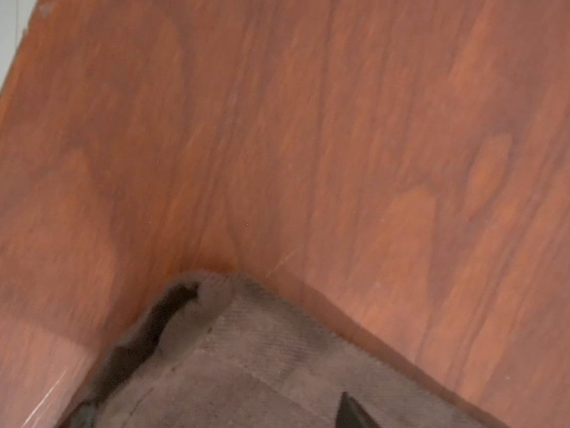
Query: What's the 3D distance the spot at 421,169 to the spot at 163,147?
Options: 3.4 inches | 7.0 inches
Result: 3.4 inches
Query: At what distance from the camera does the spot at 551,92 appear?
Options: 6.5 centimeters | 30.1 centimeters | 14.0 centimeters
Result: 14.0 centimeters
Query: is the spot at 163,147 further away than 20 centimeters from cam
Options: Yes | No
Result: No
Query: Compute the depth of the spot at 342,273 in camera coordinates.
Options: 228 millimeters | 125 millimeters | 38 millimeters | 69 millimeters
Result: 125 millimeters
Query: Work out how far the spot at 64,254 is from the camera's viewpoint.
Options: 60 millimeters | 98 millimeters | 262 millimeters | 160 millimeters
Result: 98 millimeters
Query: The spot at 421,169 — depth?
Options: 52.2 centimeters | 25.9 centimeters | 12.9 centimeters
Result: 12.9 centimeters
